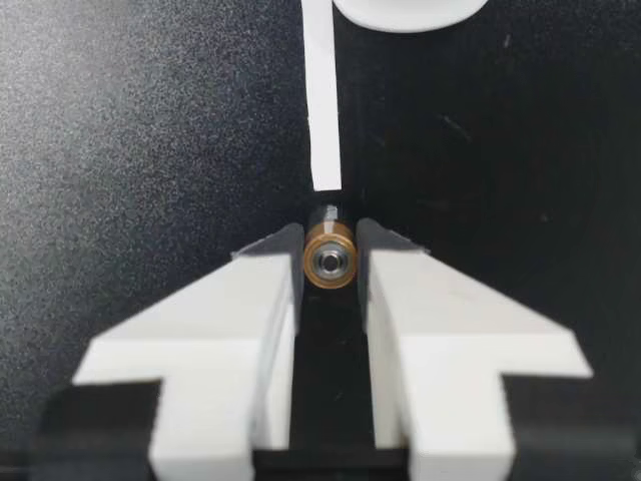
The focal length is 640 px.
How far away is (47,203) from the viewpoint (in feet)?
0.651

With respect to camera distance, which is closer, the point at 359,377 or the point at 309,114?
the point at 309,114

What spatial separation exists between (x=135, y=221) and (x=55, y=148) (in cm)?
3.2

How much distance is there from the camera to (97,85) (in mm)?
189

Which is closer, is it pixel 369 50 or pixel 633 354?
pixel 369 50

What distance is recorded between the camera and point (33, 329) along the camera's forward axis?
20.9cm

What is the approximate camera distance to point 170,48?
0.612ft

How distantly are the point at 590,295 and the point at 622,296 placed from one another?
0.034ft

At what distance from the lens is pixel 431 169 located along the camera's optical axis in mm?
194

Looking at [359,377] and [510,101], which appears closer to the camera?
[510,101]

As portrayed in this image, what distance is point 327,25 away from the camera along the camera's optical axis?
0.185 meters

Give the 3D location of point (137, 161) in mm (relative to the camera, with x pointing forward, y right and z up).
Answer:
(195, -55, 27)

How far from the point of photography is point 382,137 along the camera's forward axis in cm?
19.2

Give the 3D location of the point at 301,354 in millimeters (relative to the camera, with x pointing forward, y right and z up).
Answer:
(211, -5, -34)

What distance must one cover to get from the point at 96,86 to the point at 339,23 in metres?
0.074

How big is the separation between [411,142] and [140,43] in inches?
3.34

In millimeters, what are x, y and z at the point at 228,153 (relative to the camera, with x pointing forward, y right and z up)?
(194, -27, 29)

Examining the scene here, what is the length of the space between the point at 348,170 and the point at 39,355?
11.9 cm

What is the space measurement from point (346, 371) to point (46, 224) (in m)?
0.107

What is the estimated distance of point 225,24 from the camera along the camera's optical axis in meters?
0.185

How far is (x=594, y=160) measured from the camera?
0.194 m
